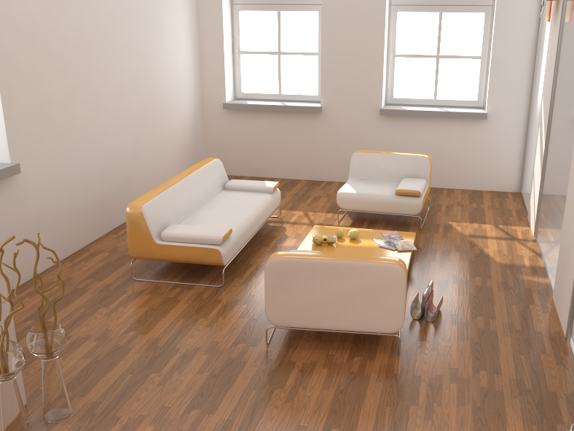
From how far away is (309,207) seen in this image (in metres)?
7.55

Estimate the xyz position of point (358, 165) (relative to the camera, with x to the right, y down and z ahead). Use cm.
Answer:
(82, -57, 733)

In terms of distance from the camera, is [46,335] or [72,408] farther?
[72,408]

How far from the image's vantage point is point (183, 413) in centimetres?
362

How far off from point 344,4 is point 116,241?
13.4 ft

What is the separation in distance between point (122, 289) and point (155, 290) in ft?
0.90

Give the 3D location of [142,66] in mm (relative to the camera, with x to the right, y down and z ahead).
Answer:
(-1577, -1622, 7224)

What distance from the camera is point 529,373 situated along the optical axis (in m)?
3.96

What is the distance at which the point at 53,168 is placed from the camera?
227 inches

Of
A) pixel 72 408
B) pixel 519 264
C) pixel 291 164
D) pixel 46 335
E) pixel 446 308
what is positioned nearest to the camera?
pixel 46 335

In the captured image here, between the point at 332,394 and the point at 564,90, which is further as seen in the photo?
the point at 564,90

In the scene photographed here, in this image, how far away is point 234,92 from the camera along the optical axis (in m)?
9.11

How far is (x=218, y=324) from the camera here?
184 inches

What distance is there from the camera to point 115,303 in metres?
5.06

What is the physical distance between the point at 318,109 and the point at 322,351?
15.6 ft

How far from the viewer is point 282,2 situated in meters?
8.58

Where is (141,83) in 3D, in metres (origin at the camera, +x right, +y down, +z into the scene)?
(-1.59, -1.44, 7.23)

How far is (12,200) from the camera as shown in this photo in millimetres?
5269

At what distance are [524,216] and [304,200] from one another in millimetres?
2558

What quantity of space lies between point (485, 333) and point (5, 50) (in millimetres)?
4162

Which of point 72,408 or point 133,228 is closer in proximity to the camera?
point 72,408

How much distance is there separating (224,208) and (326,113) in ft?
9.30

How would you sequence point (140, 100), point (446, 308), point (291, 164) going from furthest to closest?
point (291, 164) → point (140, 100) → point (446, 308)
